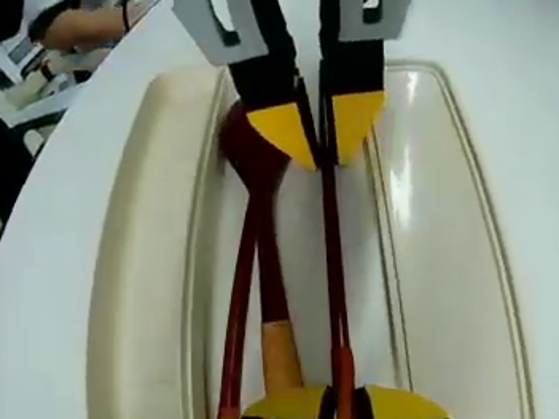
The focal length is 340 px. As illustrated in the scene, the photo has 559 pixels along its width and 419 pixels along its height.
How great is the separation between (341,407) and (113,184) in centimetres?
15.3

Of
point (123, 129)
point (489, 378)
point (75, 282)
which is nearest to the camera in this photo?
point (489, 378)

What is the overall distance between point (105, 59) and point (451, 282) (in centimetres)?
34.2

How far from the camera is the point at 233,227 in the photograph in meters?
0.16

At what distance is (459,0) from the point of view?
0.743 ft

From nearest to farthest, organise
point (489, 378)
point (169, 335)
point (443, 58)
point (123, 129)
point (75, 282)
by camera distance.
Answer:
point (489, 378) → point (169, 335) → point (75, 282) → point (443, 58) → point (123, 129)

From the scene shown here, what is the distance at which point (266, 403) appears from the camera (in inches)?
3.40

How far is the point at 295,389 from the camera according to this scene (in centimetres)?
9.7

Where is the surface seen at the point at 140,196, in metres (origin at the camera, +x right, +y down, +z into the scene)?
(-0.078, -0.008, 0.177)

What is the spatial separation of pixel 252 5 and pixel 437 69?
139 mm

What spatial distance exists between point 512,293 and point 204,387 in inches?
5.38

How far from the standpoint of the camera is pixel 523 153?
144 millimetres

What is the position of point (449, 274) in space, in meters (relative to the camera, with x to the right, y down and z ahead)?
(0.070, 0.027, 0.124)

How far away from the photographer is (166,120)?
0.20 meters

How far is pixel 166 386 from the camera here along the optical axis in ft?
0.41

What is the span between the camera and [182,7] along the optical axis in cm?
9.6

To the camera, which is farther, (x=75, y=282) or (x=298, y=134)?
(x=75, y=282)

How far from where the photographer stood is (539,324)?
4.11 inches

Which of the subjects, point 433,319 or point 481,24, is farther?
point 481,24

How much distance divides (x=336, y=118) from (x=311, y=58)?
0.10 meters

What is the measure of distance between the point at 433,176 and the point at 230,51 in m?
0.11

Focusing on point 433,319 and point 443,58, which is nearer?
point 433,319

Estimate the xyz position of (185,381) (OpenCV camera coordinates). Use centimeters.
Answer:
(-4.3, 7.1, 12.6)
